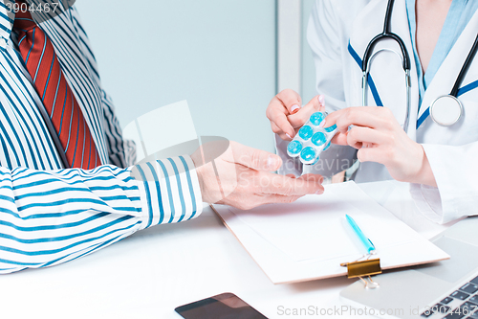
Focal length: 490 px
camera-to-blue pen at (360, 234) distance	0.653 m
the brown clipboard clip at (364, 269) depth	0.577 m
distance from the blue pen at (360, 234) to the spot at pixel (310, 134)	0.182 m
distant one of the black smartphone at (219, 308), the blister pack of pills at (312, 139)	the blister pack of pills
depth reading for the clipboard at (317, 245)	0.644 m
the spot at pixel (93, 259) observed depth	0.681 m
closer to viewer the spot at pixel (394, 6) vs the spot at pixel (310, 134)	the spot at pixel (310, 134)
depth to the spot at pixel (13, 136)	0.794 m
